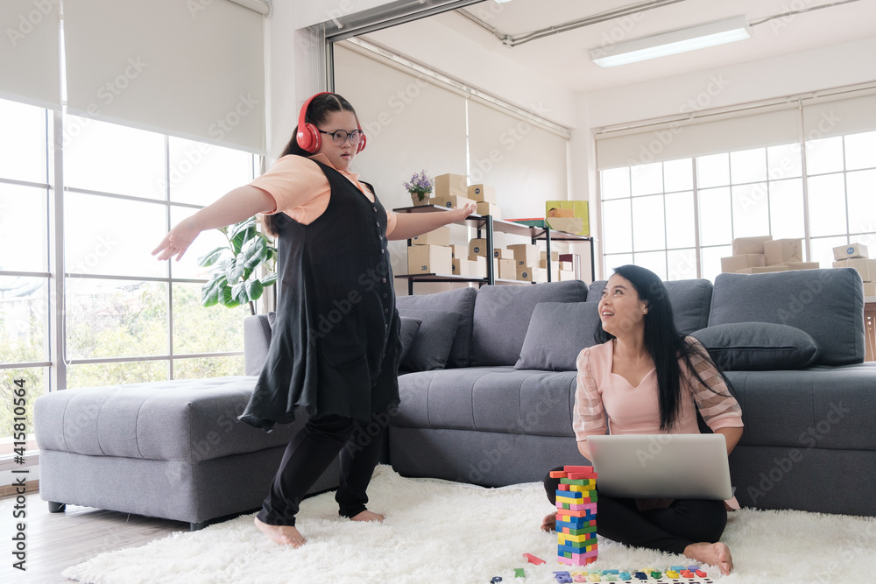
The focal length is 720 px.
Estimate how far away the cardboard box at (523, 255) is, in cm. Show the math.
Edge pixels: (507, 247), (539, 247)
Real size ≈ 28.4 cm
Size in the image = 539 - 507 = 32 px
Distance = focal length × real size / size in the image = 720 × 28.4 / 32 = 639.0 cm
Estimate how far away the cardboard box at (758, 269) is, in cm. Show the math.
Edge pixels: (734, 272), (789, 268)
Real size ≈ 34.1 cm
Size in the image = √((789 - 734)² + (272 - 268)²) = 55 px
Distance = focal length × real size / size in the image = 720 × 34.1 / 55 = 446.4 cm
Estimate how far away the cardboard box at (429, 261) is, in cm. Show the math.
Edge pixels: (407, 259), (452, 259)
Real size ≈ 31.5 cm
Size in the image = 452 - 407 = 45 px
Distance = focal length × real size / size in the image = 720 × 31.5 / 45 = 504.0 cm
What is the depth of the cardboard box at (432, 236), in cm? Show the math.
Edge pixels: (411, 239), (449, 241)
Real size ≈ 27.5 cm
Size in the image = √((449 - 411)² + (241 - 239)²) = 38 px
Distance = focal length × real size / size in the image = 720 × 27.5 / 38 = 521.1 cm
